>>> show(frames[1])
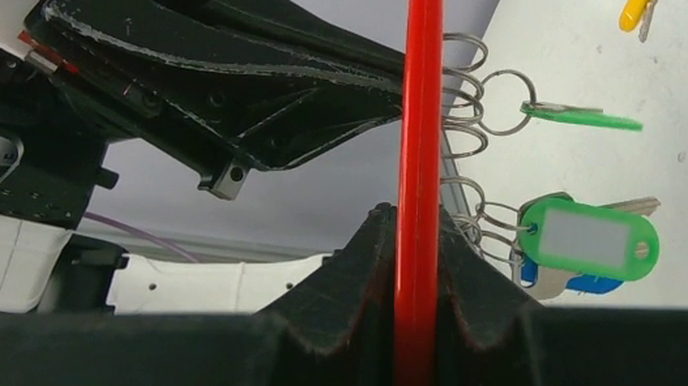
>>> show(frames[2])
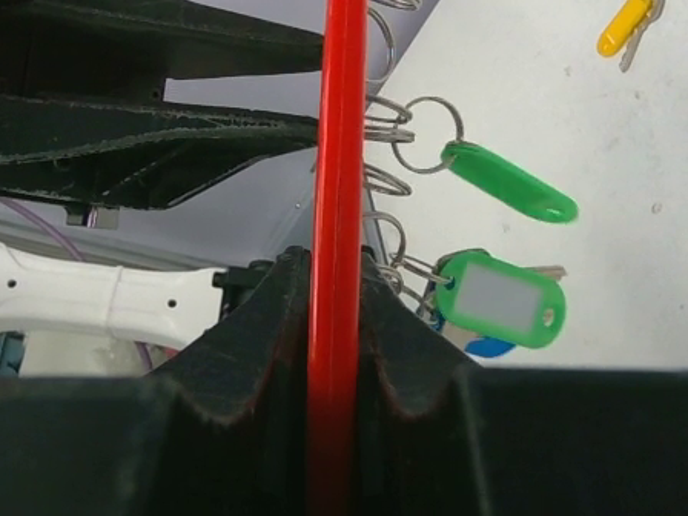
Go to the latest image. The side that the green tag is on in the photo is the right.
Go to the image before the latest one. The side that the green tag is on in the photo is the right.
